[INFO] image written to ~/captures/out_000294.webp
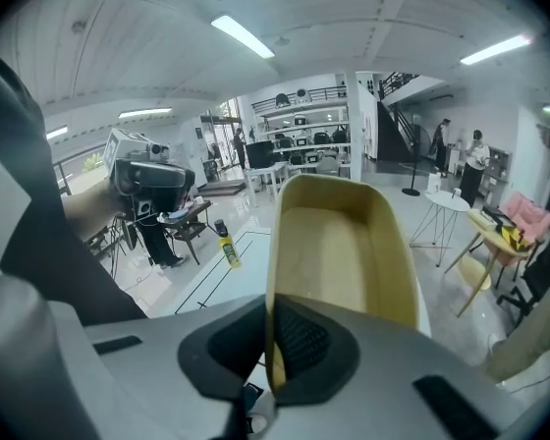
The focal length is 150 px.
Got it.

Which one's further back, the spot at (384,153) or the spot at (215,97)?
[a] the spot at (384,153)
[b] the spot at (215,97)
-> [a] the spot at (384,153)
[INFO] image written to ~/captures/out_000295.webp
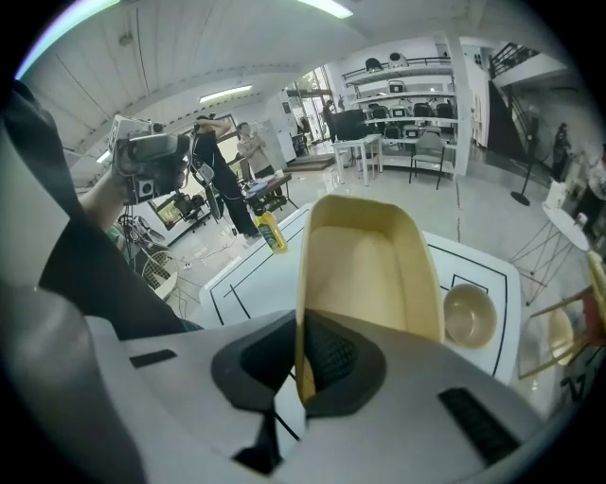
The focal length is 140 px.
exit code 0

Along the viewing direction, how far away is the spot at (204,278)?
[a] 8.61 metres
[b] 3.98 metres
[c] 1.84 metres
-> [c] 1.84 metres
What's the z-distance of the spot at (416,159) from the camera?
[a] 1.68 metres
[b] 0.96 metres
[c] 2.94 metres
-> [a] 1.68 metres
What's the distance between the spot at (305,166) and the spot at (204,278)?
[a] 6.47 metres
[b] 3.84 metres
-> [b] 3.84 metres
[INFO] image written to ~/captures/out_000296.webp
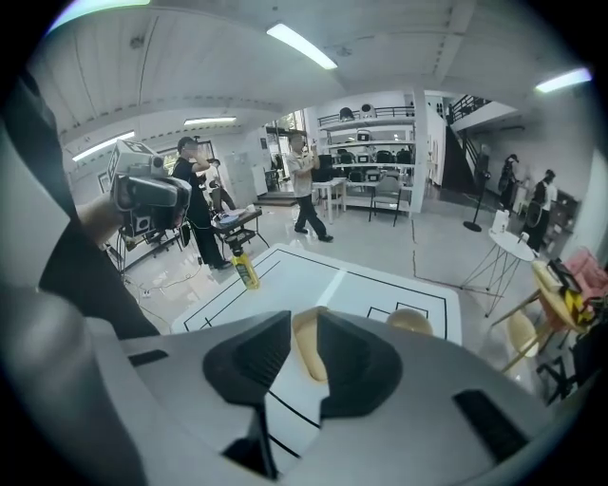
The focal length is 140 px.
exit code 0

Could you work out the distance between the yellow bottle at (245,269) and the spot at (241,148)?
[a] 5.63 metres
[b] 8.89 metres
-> [a] 5.63 metres
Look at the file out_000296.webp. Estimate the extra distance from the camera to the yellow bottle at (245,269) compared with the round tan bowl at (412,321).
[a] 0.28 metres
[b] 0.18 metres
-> [b] 0.18 metres
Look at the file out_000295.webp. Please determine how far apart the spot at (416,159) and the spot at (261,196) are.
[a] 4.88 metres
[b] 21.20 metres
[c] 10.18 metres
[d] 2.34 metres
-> [d] 2.34 metres
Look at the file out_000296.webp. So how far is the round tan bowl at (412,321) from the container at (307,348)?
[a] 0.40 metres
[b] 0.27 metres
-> [b] 0.27 metres
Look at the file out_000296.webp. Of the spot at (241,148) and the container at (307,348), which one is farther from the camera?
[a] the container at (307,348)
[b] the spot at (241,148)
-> [b] the spot at (241,148)
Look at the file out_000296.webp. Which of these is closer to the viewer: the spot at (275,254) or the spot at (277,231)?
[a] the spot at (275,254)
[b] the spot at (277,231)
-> [a] the spot at (275,254)
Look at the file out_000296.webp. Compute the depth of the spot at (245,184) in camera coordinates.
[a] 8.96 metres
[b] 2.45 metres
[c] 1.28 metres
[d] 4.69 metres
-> [d] 4.69 metres
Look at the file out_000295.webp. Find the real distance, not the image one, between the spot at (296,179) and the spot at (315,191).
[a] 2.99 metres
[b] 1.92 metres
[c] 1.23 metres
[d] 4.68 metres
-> [c] 1.23 metres
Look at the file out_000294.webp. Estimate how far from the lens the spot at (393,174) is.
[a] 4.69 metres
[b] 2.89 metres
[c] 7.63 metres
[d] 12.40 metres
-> [b] 2.89 metres
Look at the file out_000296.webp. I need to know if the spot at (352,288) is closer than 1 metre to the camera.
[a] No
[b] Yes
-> [b] Yes
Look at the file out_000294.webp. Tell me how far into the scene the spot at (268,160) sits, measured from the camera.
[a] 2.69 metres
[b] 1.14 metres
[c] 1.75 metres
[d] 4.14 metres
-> [a] 2.69 metres
